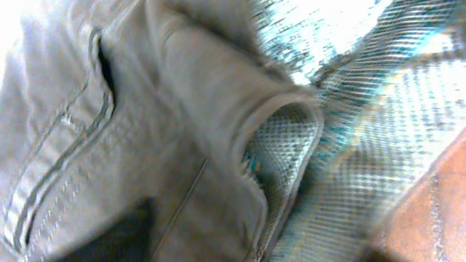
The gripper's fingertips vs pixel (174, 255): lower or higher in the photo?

higher

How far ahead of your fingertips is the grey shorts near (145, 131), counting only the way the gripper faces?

0.036 m

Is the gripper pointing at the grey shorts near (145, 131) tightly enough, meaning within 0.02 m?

no

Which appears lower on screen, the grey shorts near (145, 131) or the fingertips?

the fingertips

